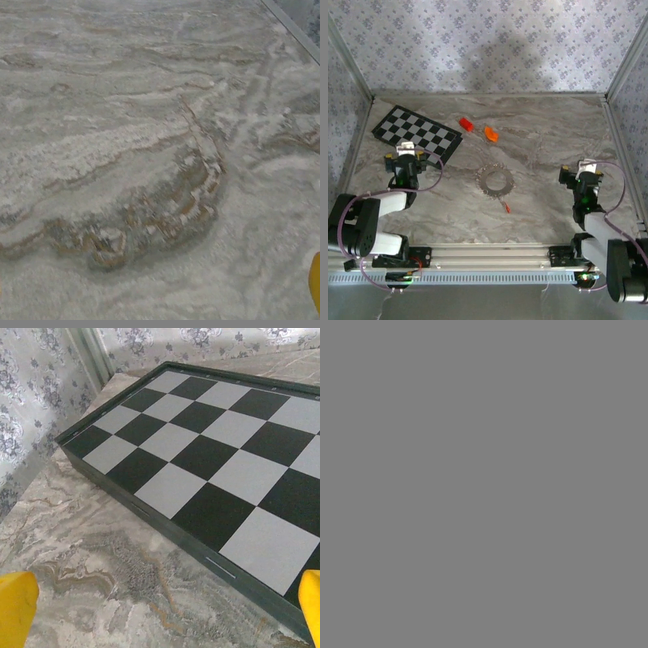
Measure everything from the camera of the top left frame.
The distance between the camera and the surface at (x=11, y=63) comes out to 0.264 meters.
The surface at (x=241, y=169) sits 0.212 meters from the camera.
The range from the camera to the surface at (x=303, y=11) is 0.420 meters.
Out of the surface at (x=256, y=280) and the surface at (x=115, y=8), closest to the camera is the surface at (x=256, y=280).
